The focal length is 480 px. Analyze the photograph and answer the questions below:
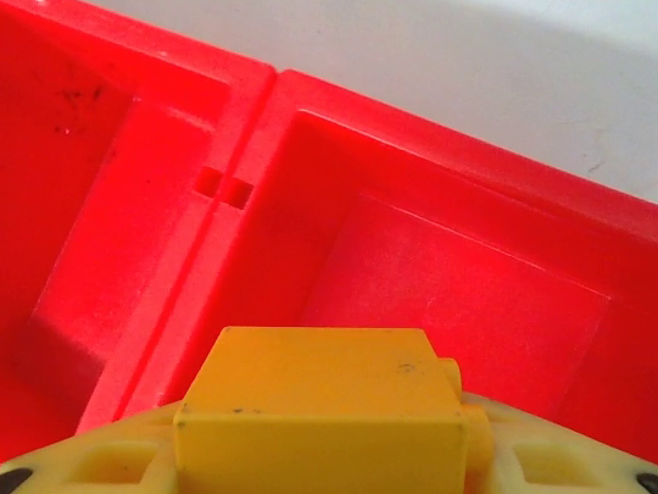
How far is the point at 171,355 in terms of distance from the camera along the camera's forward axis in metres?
0.125

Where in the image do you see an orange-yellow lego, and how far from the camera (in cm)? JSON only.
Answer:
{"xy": [322, 432], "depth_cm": 5.9}

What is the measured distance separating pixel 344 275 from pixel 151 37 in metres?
0.106

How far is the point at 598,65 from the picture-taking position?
0.591 ft

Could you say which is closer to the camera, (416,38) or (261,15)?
(416,38)

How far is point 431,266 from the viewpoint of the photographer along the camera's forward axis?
182mm

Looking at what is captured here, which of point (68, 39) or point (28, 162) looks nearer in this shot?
point (68, 39)

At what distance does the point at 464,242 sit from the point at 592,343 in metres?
0.055

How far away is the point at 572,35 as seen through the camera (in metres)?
0.184

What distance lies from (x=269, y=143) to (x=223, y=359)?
68 mm

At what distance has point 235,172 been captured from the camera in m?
0.127

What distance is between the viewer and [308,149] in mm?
139

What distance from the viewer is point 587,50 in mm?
182

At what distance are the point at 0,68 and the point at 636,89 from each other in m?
0.233

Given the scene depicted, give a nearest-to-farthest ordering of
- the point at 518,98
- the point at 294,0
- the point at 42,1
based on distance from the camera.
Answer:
the point at 42,1 → the point at 518,98 → the point at 294,0

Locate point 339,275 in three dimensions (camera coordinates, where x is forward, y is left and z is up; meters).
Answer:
(0.191, -0.004, -0.011)

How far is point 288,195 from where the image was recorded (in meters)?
0.141

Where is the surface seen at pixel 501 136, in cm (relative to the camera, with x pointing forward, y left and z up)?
(18.5, -6.7, 4.3)
